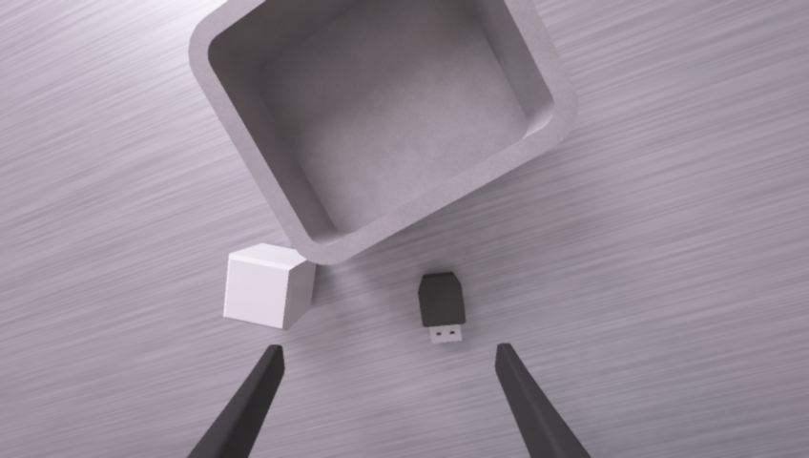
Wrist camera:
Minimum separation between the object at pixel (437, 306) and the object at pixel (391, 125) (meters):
0.026 meters
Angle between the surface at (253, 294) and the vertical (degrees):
90 degrees
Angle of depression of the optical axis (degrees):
81 degrees
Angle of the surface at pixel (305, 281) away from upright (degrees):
0 degrees
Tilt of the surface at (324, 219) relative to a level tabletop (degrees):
89 degrees
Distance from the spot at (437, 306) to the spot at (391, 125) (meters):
0.082 meters
